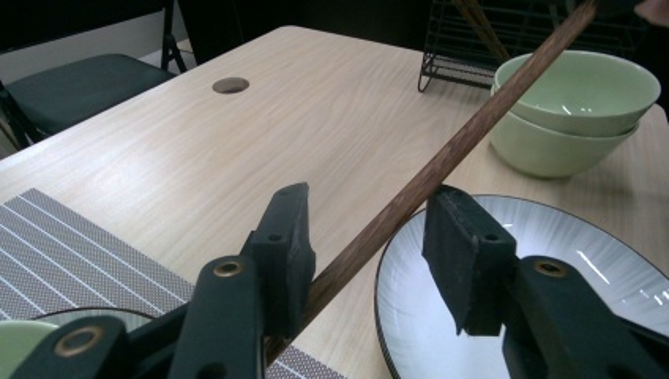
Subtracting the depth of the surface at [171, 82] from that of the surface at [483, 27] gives -6.9 centimetres.
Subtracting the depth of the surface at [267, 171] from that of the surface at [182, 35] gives 138.8 centimetres.
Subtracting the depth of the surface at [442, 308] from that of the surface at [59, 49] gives 102.7 centimetres.
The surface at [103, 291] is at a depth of 23.5 centimetres.
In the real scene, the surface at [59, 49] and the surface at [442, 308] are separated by 160.3 centimetres, point to point.
